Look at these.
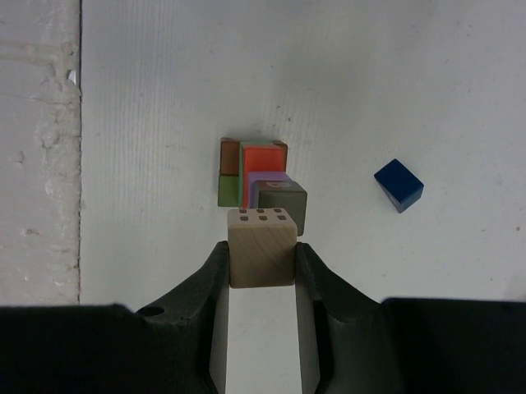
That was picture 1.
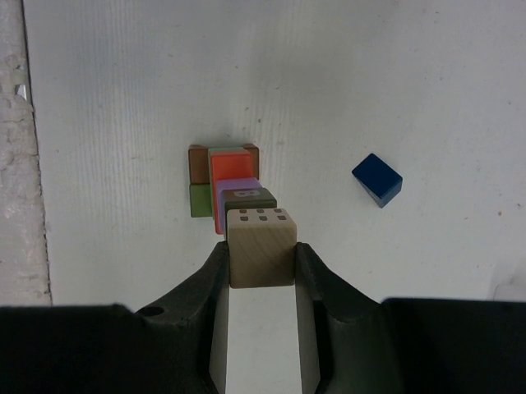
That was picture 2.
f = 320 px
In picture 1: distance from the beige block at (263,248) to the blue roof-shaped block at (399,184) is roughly 232 millimeters
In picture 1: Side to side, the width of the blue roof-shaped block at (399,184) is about 33 millimeters.
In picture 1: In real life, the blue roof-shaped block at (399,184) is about 47 millimeters long.
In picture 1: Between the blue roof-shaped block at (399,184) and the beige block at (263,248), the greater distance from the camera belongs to the blue roof-shaped block.
